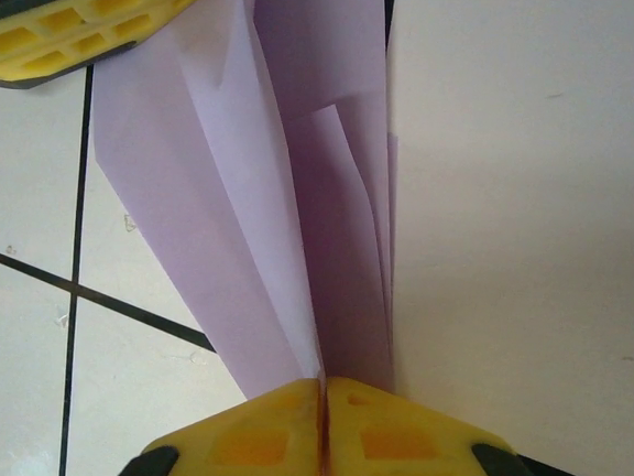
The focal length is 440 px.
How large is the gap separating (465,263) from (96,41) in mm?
102

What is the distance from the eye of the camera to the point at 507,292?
0.079 m

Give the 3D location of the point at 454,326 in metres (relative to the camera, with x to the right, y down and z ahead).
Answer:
(0.026, 0.017, 0.084)

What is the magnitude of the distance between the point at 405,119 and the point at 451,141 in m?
0.011

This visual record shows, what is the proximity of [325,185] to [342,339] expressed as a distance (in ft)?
0.111

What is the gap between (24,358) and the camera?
0.165 metres

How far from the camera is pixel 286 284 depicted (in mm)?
100

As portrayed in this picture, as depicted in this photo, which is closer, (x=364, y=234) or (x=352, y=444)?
(x=352, y=444)

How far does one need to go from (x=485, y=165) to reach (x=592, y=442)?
5.1 centimetres

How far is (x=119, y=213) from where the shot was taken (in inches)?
5.25

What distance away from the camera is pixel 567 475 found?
75 mm

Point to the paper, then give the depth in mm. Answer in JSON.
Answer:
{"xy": [237, 182], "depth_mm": 108}

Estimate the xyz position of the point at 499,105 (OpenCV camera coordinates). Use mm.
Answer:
(33, -24, 78)

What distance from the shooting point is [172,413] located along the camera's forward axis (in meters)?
0.124

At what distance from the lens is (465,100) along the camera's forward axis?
0.081m

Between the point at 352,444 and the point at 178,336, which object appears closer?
the point at 352,444

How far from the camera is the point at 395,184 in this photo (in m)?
0.089

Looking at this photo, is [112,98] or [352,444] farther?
[112,98]
